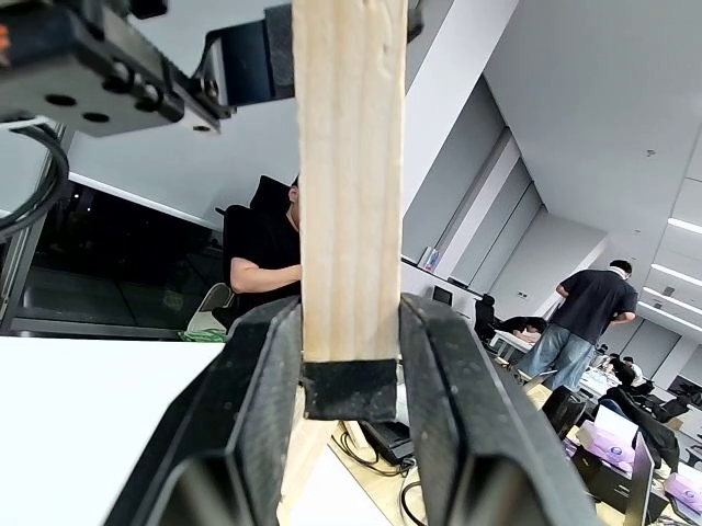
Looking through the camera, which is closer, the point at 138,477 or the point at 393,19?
the point at 138,477

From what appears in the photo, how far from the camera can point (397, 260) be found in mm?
97

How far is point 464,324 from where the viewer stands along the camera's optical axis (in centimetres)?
7.5

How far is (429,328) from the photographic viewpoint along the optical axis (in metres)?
0.074

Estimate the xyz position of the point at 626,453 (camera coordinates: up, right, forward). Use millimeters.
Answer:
(-473, 764, 911)

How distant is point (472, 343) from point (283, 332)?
0.141 ft

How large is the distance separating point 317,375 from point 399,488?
1.789ft

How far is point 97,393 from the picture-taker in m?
0.423

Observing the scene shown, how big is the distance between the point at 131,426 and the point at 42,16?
45.4 centimetres

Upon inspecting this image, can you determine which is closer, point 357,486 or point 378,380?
point 378,380

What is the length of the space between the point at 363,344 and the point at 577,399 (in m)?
1.124

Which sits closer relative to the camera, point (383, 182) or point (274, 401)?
point (274, 401)

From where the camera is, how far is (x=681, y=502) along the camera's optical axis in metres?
1.155

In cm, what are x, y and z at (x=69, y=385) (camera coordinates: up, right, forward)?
(-12.8, -34.9, 41.2)

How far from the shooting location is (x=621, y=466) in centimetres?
90.4

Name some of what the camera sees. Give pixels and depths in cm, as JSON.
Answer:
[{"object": "pale square wooden leg", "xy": [344, 166], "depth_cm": 9.4}]

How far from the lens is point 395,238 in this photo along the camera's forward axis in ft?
0.317

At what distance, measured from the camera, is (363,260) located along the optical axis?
0.097 metres
